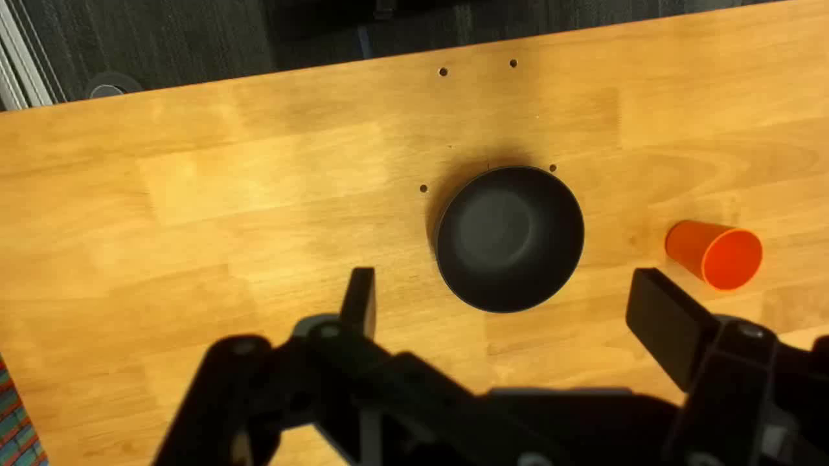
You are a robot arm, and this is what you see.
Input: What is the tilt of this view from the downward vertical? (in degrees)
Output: 17°.
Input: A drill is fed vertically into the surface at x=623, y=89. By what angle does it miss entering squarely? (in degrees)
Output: 0°.
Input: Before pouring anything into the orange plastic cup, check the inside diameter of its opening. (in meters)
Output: 0.067 m.
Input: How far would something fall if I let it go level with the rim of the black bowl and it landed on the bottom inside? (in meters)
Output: 0.053 m.
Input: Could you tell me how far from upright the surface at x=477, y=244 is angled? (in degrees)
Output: 88°.
